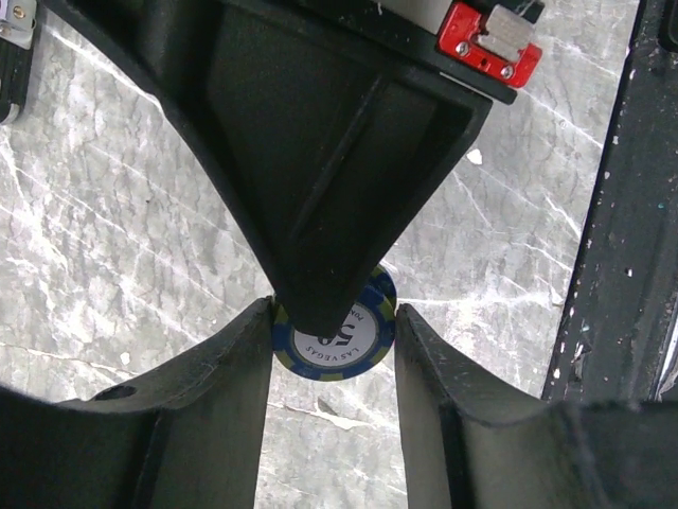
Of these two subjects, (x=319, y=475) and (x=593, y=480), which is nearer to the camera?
(x=593, y=480)

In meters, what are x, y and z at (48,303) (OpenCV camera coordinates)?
(-0.179, 0.030, 0.286)

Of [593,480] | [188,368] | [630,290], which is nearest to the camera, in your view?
[593,480]

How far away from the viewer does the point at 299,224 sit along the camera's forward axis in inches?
4.41

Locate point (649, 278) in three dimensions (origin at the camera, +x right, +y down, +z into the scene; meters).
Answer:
(0.185, 0.014, 0.264)

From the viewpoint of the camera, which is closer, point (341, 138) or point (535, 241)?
point (341, 138)

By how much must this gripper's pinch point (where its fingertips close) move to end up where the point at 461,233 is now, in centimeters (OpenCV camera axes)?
(7.3, -3.1, 12.0)

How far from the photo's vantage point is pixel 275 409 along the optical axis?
0.927 feet

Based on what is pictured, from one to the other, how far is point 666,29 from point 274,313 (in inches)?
10.83

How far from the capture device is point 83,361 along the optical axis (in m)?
0.287

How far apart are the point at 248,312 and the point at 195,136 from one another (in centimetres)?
5.5

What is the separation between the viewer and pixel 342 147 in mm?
99

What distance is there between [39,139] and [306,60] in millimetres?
260

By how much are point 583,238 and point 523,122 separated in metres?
0.077

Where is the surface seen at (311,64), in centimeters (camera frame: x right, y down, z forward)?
(-0.5, -3.6, 8.8)

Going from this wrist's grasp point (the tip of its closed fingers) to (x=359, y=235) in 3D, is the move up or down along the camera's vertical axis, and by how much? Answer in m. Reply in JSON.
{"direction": "up", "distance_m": 0.023}

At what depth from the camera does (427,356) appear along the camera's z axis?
96mm

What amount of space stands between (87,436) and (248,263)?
23.3 cm

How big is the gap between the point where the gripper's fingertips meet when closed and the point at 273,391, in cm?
15.3

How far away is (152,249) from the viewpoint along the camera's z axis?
0.280m

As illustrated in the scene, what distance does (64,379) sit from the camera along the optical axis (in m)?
0.288

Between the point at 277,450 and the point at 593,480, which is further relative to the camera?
the point at 277,450

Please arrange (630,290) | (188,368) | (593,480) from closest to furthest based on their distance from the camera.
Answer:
(593,480), (188,368), (630,290)

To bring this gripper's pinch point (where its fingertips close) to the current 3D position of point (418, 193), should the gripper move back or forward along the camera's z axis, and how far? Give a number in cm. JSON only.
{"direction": "back", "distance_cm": 4.3}

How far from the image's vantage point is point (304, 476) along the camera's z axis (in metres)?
0.285

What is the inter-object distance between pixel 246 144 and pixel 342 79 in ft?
0.082

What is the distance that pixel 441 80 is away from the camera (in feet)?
0.282
